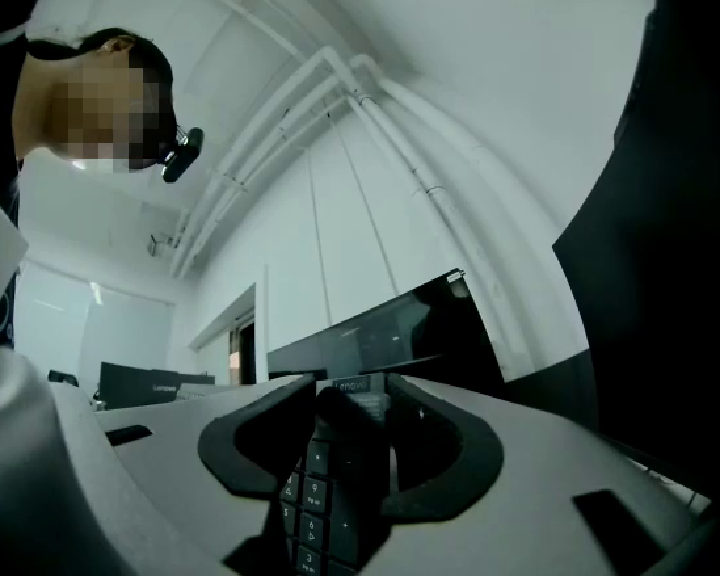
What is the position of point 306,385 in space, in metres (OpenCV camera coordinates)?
(-0.029, 0.053, 0.099)

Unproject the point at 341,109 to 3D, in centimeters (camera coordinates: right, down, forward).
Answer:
(-12.6, -137.8, 119.5)

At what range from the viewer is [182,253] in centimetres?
208.5

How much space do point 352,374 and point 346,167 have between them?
1.052 m

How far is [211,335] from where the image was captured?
193.8 centimetres

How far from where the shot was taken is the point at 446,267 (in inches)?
22.16

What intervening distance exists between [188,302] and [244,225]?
5.999 feet

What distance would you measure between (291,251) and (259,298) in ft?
1.204

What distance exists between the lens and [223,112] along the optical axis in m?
1.376

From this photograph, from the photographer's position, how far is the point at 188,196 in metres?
2.130

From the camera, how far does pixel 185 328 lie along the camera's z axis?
2260 mm

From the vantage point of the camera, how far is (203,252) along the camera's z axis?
2.456 m

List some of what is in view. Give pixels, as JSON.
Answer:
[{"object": "keyboard", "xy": [323, 504]}]

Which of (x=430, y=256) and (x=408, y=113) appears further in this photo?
(x=408, y=113)

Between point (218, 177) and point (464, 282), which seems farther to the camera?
point (218, 177)

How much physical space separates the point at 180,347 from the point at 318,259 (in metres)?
2.768

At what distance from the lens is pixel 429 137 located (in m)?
0.693

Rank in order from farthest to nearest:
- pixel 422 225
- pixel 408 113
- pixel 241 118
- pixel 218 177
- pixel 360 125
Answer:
pixel 241 118, pixel 218 177, pixel 360 125, pixel 408 113, pixel 422 225
